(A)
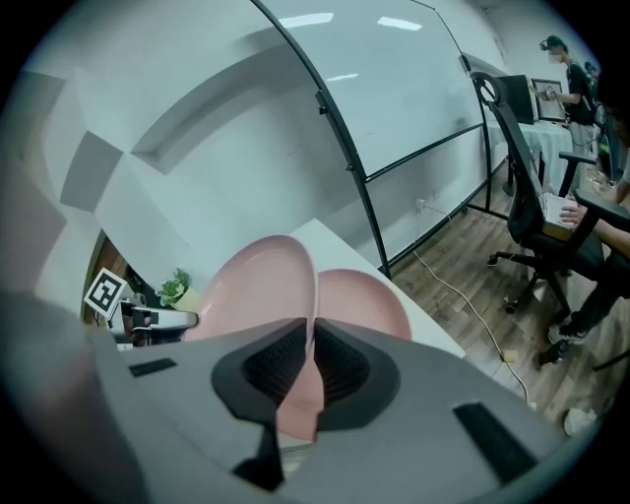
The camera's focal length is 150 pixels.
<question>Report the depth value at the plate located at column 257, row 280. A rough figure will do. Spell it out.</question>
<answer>two hundred fourteen millimetres</answer>
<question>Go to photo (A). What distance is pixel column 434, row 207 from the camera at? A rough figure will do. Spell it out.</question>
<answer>one thousand twenty-one millimetres</answer>
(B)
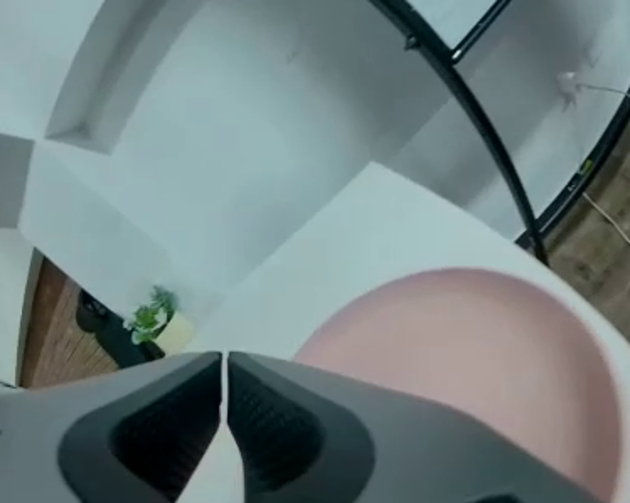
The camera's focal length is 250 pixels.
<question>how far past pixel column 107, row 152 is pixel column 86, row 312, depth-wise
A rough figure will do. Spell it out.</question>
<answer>ninety-eight millimetres</answer>
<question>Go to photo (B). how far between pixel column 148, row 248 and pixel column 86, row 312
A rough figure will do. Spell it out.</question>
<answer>four hundred eighty millimetres</answer>
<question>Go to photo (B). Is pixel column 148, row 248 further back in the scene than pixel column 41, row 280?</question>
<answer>no</answer>
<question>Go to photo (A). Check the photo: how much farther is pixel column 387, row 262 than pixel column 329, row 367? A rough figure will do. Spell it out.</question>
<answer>five hundred eighty-five millimetres</answer>
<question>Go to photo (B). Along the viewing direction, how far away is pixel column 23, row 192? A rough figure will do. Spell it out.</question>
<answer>four hundred forty-five millimetres</answer>
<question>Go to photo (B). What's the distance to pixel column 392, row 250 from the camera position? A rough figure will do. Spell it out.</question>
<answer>three hundred forty-three millimetres</answer>
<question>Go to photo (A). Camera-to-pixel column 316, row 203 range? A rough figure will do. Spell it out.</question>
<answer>seven hundred eighty-four millimetres</answer>
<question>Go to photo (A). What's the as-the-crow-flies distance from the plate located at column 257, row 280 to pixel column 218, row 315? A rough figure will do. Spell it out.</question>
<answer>eighty-nine millimetres</answer>
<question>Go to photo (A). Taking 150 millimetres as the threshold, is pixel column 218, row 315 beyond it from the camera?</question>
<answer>yes</answer>
